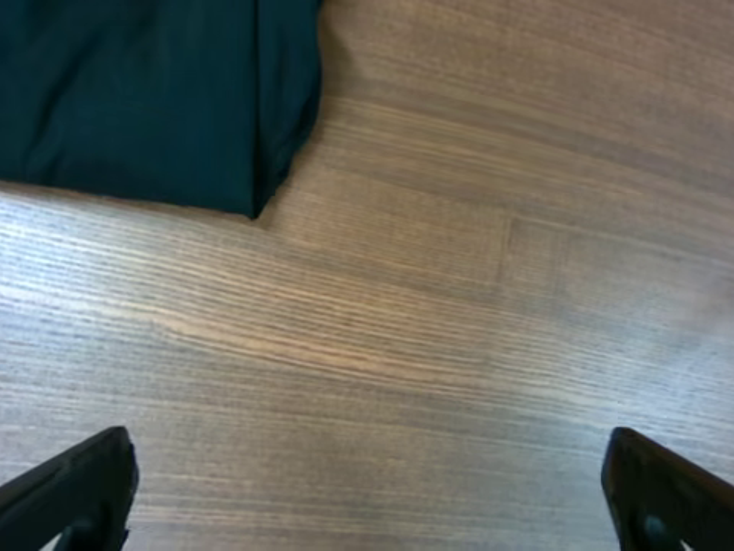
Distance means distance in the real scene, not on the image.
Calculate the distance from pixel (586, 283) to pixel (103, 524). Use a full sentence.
Pixel (586, 283) and pixel (103, 524) sit about 10.2 inches from each other.
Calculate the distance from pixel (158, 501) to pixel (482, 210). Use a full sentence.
Pixel (158, 501) and pixel (482, 210) sit about 8.2 inches from each other.
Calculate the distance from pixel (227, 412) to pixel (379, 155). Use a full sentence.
Pixel (227, 412) and pixel (379, 155) sit about 5.7 inches from each other.
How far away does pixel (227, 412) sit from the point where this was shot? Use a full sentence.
The depth of pixel (227, 412) is 8.9 inches.
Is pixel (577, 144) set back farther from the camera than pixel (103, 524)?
Yep
